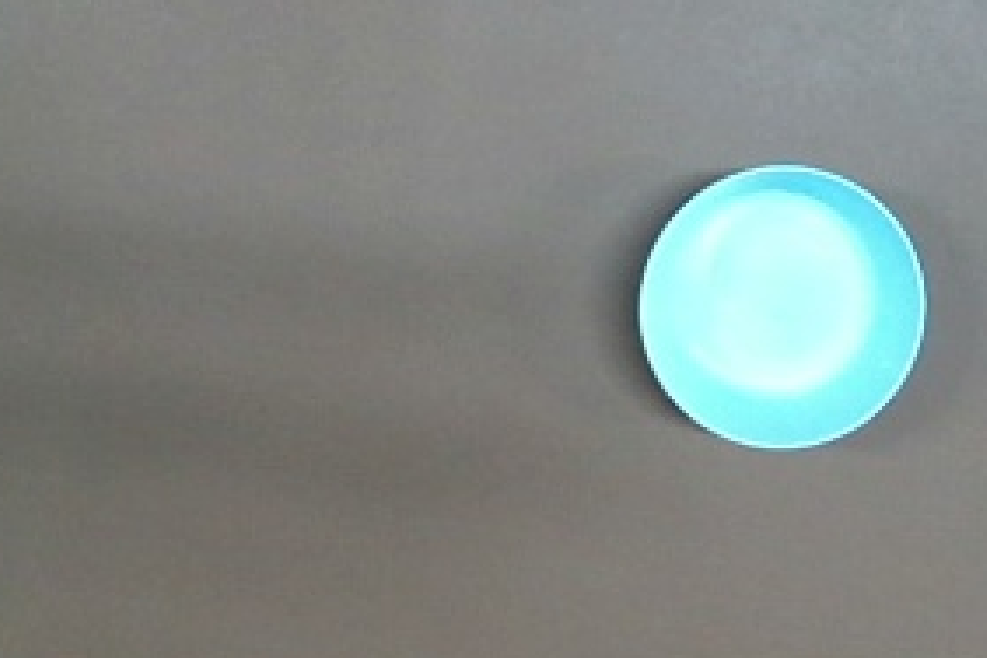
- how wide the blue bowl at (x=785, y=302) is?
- about 12.2 cm
